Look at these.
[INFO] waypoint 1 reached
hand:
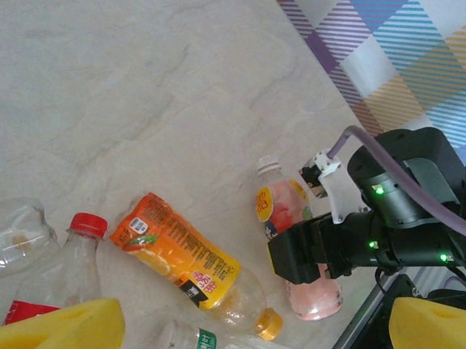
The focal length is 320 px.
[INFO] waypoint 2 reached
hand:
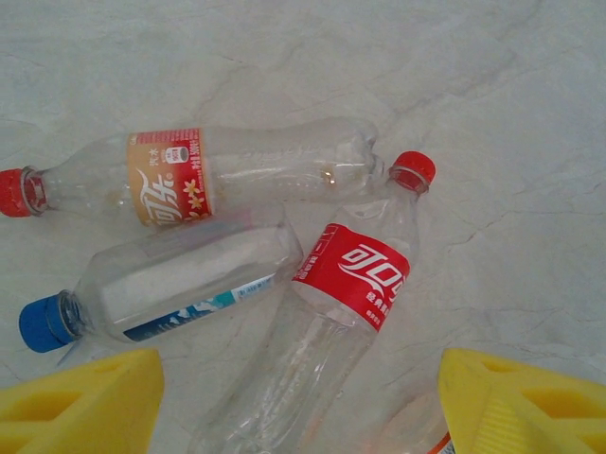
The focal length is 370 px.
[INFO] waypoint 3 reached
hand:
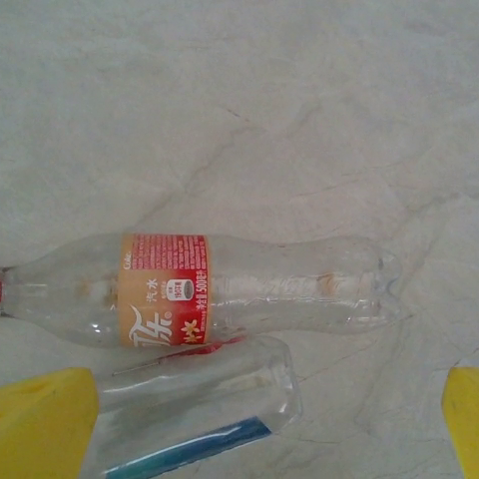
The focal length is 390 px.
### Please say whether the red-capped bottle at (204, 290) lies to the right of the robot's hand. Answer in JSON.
{"estimate": false}

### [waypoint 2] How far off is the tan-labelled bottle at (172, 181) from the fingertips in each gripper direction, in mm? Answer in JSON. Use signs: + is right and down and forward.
{"right_mm": -74, "down_mm": -1, "forward_mm": 141}

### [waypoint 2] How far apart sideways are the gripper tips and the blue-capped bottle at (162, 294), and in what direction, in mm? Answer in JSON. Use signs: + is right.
{"right_mm": -76}

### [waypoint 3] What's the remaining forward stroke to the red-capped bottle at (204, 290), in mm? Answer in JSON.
{"estimate_mm": 97}

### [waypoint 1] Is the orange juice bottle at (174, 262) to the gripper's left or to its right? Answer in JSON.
{"estimate": "left"}

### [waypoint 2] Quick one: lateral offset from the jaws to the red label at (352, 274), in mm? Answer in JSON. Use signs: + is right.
{"right_mm": 31}

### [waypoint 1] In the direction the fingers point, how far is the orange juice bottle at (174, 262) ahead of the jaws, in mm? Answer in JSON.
{"estimate_mm": 173}

